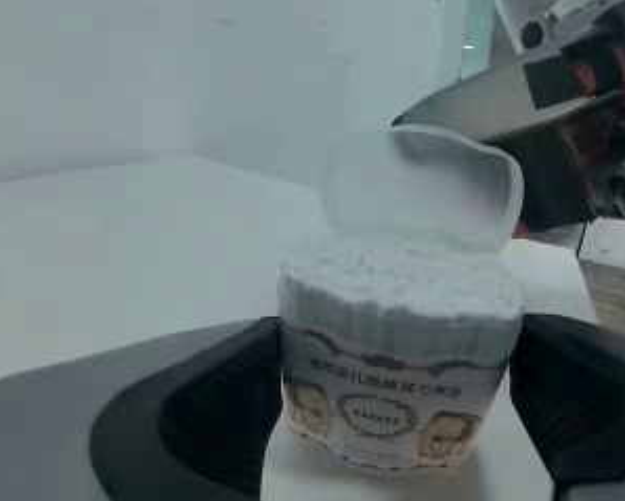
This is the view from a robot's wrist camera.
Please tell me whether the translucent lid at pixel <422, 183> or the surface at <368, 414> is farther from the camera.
translucent lid at pixel <422, 183>
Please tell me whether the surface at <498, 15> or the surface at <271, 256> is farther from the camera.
surface at <498, 15>
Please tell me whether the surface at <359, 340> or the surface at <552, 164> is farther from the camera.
surface at <552, 164>
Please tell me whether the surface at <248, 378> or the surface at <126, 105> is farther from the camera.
surface at <126, 105>
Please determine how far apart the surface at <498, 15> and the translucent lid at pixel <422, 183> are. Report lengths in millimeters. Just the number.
2478
